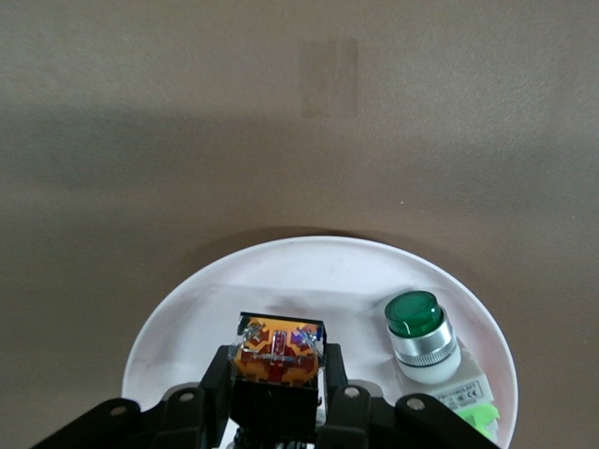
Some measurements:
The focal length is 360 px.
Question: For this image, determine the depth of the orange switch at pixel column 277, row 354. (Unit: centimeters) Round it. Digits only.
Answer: 14

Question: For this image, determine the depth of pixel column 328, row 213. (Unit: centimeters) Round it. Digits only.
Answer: 16

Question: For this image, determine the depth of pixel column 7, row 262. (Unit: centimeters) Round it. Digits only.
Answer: 17

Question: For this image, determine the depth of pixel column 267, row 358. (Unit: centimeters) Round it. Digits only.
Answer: 14

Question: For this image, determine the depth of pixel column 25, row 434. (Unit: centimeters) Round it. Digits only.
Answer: 19

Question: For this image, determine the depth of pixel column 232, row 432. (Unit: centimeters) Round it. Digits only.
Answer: 18

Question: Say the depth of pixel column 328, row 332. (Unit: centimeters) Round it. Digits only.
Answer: 17

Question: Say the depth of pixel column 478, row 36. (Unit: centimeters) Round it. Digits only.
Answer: 14

